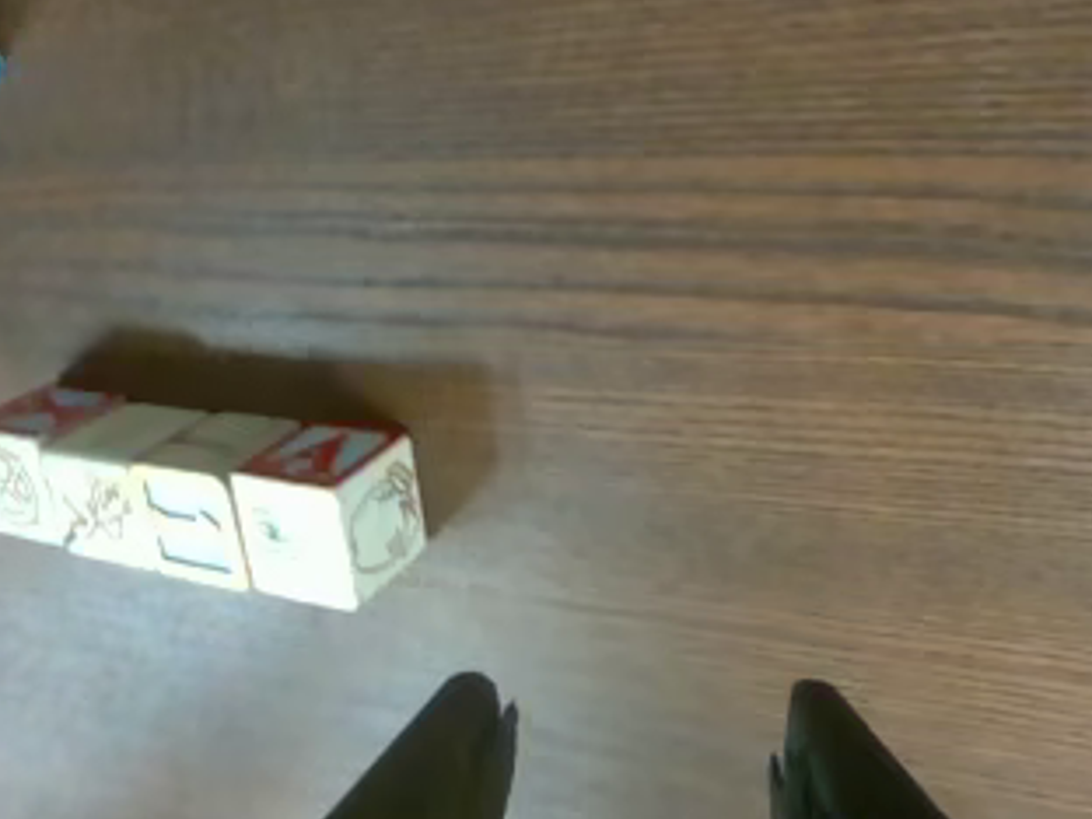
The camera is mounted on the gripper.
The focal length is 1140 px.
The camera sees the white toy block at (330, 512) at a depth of 9.5 inches.
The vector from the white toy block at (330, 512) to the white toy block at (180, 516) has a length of 1.8 inches.
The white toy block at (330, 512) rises 1.2 inches from the tabletop.
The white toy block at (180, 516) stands 1.2 inches high.
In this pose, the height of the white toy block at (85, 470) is 1.2 inches.
